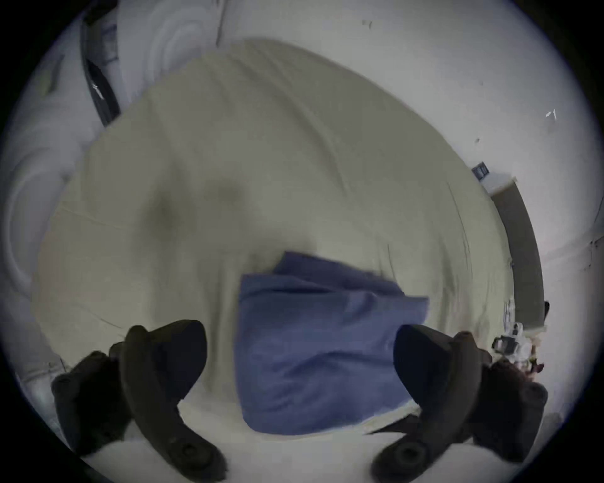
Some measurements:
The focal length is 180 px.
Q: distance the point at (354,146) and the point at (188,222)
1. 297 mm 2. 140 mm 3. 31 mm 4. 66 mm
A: 1
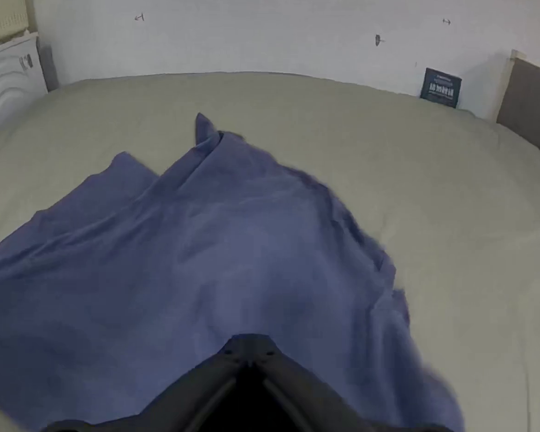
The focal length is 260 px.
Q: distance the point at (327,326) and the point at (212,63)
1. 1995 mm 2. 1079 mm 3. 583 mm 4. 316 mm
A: 2
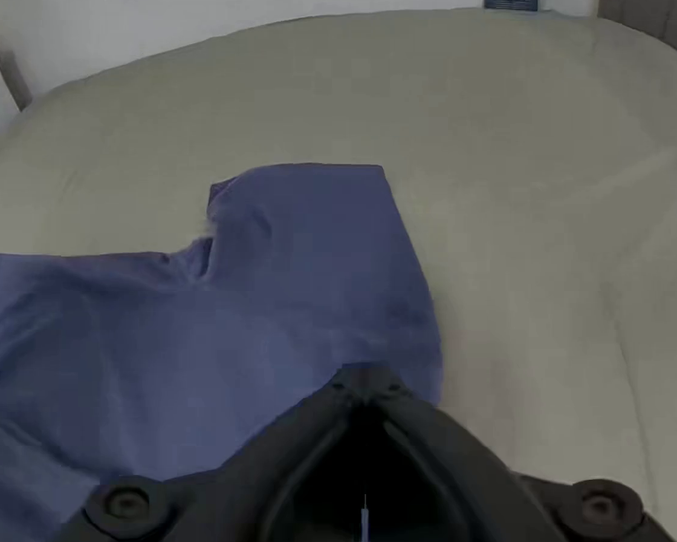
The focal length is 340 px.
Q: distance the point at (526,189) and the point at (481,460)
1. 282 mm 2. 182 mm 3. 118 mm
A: 1
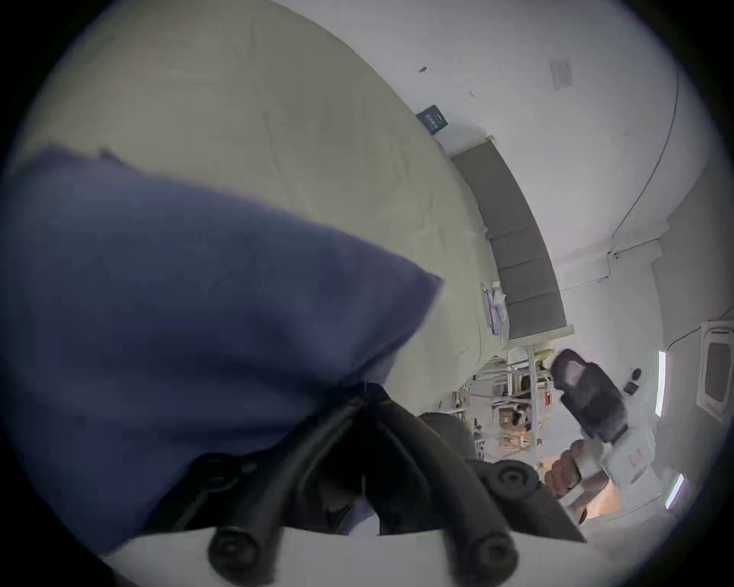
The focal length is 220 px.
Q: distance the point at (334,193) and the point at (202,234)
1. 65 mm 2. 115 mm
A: 2
